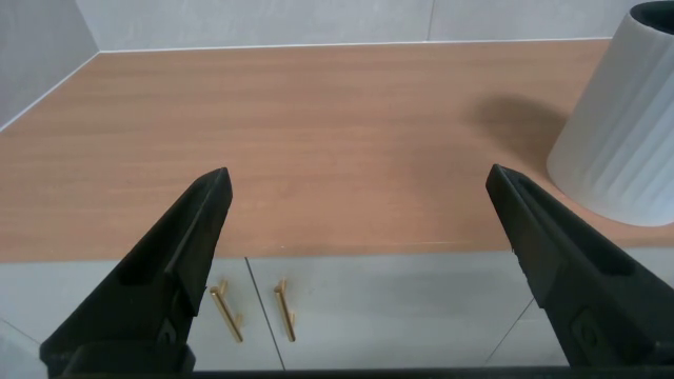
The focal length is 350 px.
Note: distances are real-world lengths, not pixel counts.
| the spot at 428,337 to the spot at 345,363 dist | 18 cm |
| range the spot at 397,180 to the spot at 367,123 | 15 cm |
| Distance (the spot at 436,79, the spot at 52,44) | 79 cm |
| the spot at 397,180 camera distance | 47 cm |
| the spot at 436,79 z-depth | 70 cm |
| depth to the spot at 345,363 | 69 cm |
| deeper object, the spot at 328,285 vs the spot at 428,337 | the spot at 428,337 |
